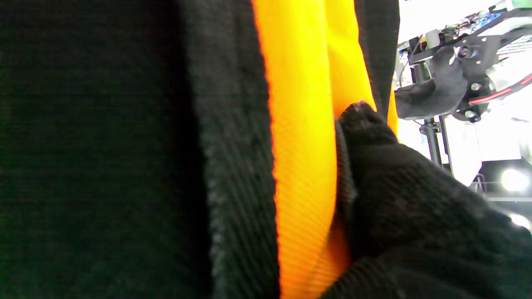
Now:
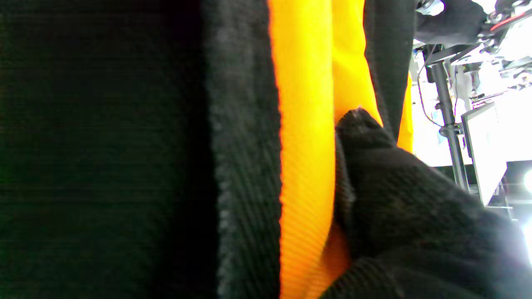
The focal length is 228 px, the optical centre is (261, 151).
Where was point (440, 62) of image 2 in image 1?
[421, 63]
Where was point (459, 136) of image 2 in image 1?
[438, 134]
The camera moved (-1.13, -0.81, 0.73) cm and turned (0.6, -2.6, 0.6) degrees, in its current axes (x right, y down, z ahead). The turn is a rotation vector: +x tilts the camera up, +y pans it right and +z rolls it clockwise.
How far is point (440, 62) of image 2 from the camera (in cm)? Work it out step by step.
In image 1: (421, 63)
Lens distortion: small
With the camera's turn undone = (421, 63) rotated by (-0.6, 2.6, -0.6) degrees = (435, 61)
Parallax in x = 435 - 440 = -5 px, too small to triangulate
Depth by eye: about 83.2 cm
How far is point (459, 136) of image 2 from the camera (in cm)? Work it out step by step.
In image 1: (438, 134)
Lens distortion: small
With the camera's turn undone = (438, 134) rotated by (-0.6, 2.6, -0.6) degrees = (455, 134)
Parallax in x = 455 - 459 = -4 px, too small to triangulate
Depth by eye: about 75.0 cm
